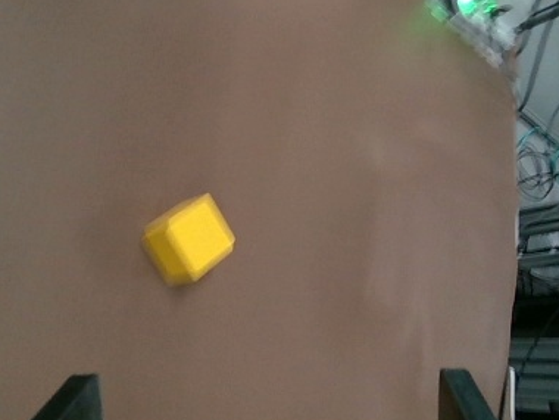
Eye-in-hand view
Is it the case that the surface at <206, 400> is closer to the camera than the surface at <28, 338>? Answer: No
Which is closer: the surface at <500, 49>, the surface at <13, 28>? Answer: The surface at <13, 28>
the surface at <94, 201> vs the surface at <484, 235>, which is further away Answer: The surface at <484, 235>
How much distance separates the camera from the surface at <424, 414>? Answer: 27.9 inches
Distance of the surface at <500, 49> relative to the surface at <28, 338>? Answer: 36.5 inches
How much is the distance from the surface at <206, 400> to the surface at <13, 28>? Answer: 14.3 inches
